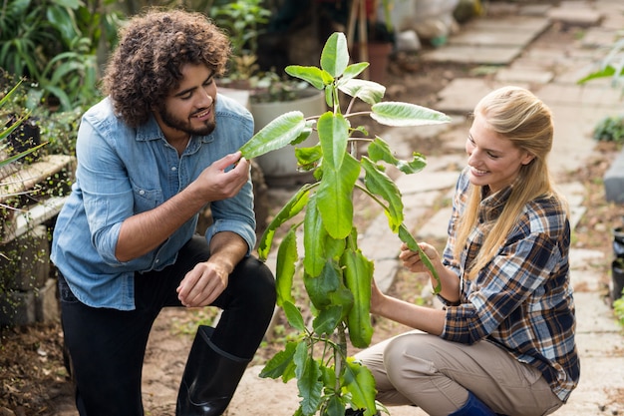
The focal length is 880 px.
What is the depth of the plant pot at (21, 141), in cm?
305.5
